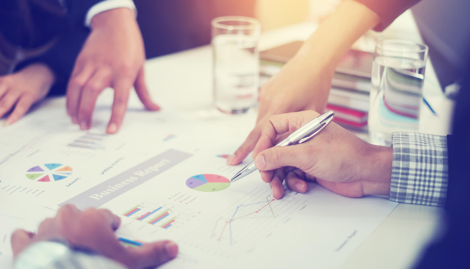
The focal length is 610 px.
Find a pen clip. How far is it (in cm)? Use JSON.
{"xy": [313, 133], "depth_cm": 62.3}
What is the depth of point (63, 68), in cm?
92.0
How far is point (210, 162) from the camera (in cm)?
69.0
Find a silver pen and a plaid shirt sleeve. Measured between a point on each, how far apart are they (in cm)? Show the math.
Silver pen: at (294, 139), depth ≈ 62.6 cm
Plaid shirt sleeve: at (419, 168), depth ≈ 61.9 cm
Difference across the image ≈ 13.0 cm
Depth difference = 62.6 − 61.9 = 0.7 cm
Straight-line distance = √(difference across the image² + depth difference²) = √(13.0² + 0.7²) = 13.0 cm
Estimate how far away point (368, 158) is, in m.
0.626
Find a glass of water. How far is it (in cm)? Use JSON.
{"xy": [395, 89], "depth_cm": 74.0}
